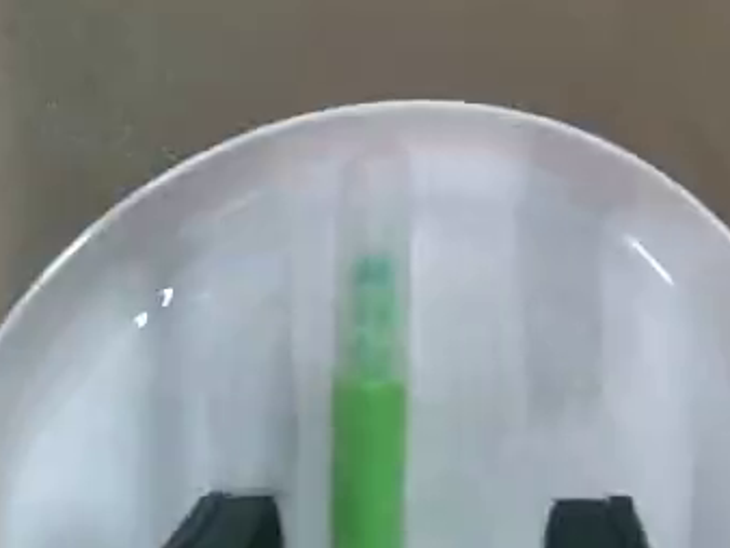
How much is the distance from pixel (478, 529) to pixel (452, 428), in millimeters? 23 mm.
Give me the depth of pixel (465, 169). Measure in millimeters. 168 mm.
300 mm — is pixel (452, 428) closer than that to the camera? Yes or no? Yes.
